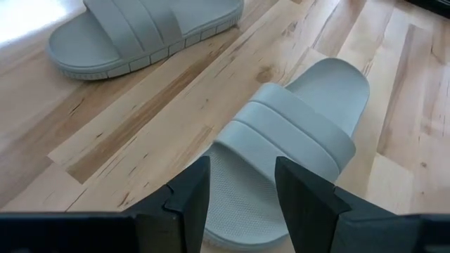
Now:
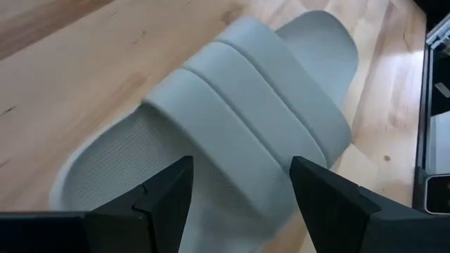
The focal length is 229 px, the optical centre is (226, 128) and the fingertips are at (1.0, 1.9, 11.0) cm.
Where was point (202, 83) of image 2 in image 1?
[247, 127]
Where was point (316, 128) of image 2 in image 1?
[327, 144]
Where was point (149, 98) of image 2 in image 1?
[218, 138]
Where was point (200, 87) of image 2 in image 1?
[244, 128]
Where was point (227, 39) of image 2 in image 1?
[257, 99]
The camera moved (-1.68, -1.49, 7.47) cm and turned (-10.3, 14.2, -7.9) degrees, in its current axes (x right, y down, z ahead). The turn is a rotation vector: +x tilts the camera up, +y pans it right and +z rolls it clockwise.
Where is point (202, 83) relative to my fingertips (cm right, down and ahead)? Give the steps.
Same point in image 1: (247, 127)
Lens distortion: small, but the point shifts too little to triangulate reliably
Depth ≈ 10.3 cm
Right of the camera = (x − centre x) × depth / focal length = (202 − 226) × 10.3 / 229 = -1.1 cm
Down from the camera = (y − centre y) × depth / focal length = (83 − 128) × 10.3 / 229 = -2.0 cm
Offset = (right, down, depth) − fingertips = (-1.1, -2.0, 10.3) − (1.0, 1.9, 11.0) = (-2.1, -3.9, -0.7) cm
Between the fingers? no
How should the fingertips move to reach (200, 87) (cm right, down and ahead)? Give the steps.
Same point in image 1: (244, 128)
Lens distortion: small
With the camera's turn undone = (244, 128) rotated by (10.3, -14.2, 7.9) degrees = (189, 85)
Parallax in x = 189 − 200 = -11 px
Pixels from centre = 189 − 226 = -37 px
Depth = (focal length × move right − pixels from centre × move ahead) / parallax = (229 × (-1.68) − (-37) × 7.47) / (-11) = (-384.72 − (-276.39)) / (-11) = -108.33 / (-11) = 9.8 cm
Right of the camera = (x − centre x) × depth / focal length = (200 − 226) × 9.8 / 229 = -1.1 cm
Down from the camera = (y − centre y) × depth / focal length = (87 − 128) × 9.8 / 229 = -1.8 cm
Offset = (right, down, depth) − fingertips = (-1.1, -1.8, 9.8) − (1.0, 1.9, 11.0) = (-2.1, -3.7, -1.2) cm
Between the fingers? no
